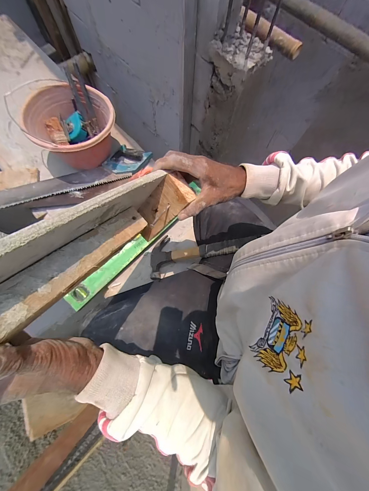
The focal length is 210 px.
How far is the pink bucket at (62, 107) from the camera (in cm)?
65.5
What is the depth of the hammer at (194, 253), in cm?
59.4
